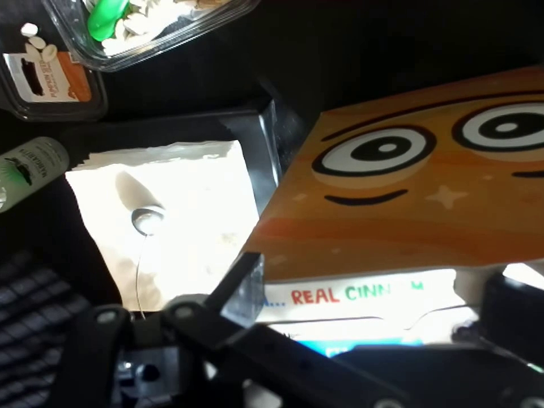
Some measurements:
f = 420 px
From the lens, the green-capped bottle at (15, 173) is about 430 millimeters away.
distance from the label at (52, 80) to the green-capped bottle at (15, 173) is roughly 105 millimeters
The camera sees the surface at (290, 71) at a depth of 393 millimeters.
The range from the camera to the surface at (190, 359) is 96 millimeters.
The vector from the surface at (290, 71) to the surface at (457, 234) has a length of 288 millimeters.
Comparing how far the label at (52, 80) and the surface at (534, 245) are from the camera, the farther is the label at (52, 80).
